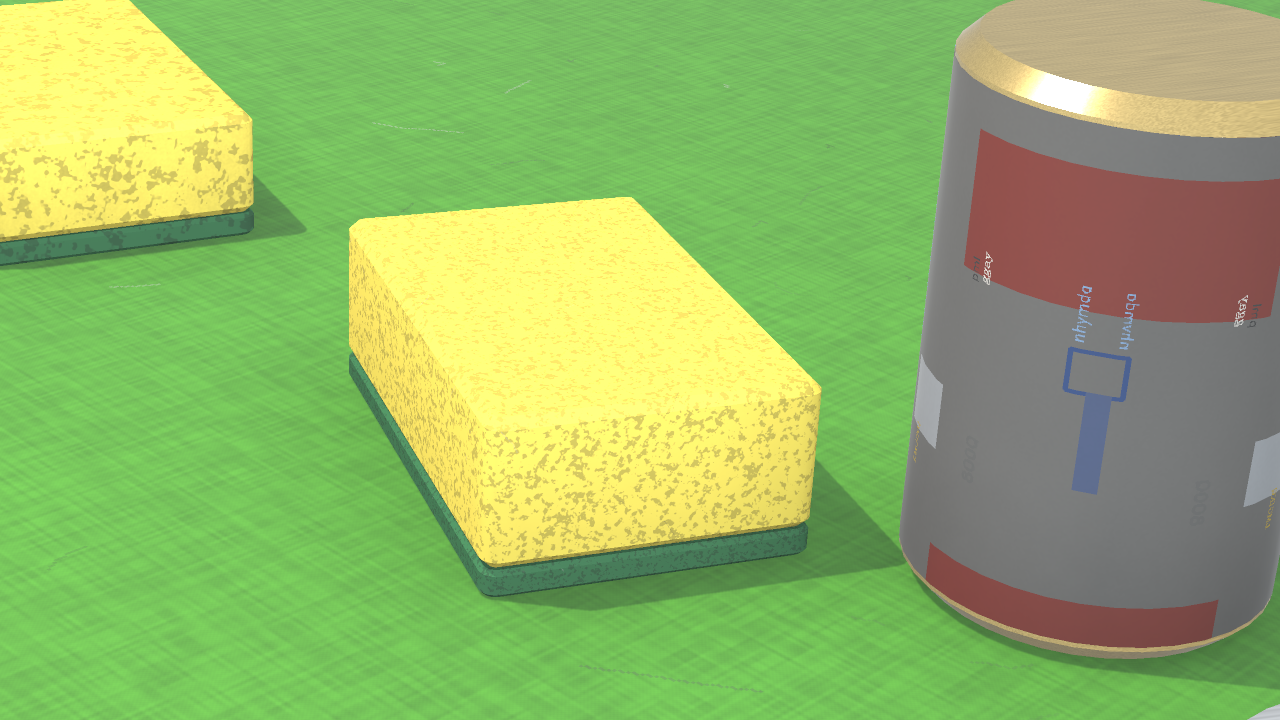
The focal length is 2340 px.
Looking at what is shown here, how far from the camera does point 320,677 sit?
419 millimetres

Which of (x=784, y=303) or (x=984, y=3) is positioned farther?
(x=984, y=3)

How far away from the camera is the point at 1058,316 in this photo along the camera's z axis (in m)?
0.411

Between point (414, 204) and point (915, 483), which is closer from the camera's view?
point (915, 483)

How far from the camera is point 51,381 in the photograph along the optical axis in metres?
0.522

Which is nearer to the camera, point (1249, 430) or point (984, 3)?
point (1249, 430)

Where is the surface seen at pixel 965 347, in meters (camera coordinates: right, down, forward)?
(0.060, -0.002, 0.429)

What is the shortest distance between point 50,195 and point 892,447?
0.717 ft

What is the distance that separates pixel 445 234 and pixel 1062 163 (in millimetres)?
160

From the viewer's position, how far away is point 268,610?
0.439 meters

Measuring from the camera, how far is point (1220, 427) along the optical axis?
417 mm

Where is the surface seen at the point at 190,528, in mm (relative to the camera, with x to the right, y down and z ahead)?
(-89, 34, 465)

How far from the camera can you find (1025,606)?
435mm

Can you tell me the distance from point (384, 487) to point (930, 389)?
0.387 feet

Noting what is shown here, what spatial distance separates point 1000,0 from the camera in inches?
33.41

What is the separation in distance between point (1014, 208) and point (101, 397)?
0.215 meters

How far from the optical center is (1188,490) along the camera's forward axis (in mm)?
421
